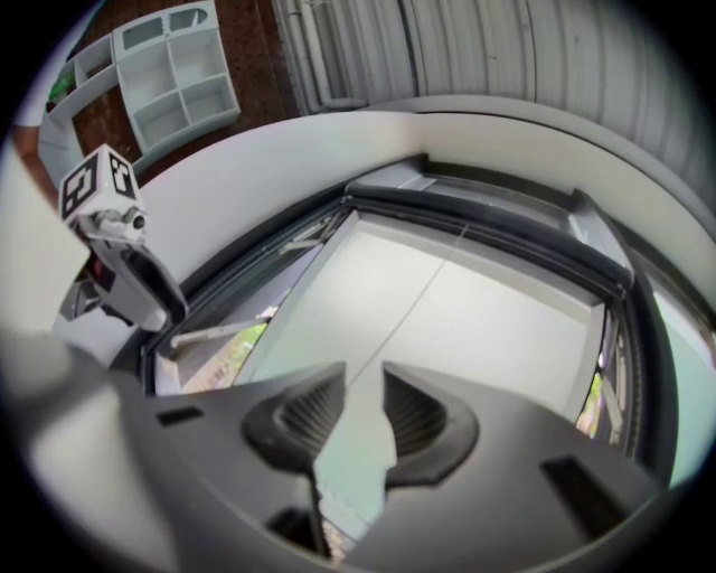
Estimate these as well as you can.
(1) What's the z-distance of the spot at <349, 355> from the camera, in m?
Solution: 0.401 m
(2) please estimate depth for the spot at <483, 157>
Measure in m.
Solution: 0.677 m
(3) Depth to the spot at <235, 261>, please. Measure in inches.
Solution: 14.7 in
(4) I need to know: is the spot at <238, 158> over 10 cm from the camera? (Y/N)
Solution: Y
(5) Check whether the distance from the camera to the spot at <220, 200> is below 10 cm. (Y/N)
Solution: N
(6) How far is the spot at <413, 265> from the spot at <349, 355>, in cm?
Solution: 29.0 cm
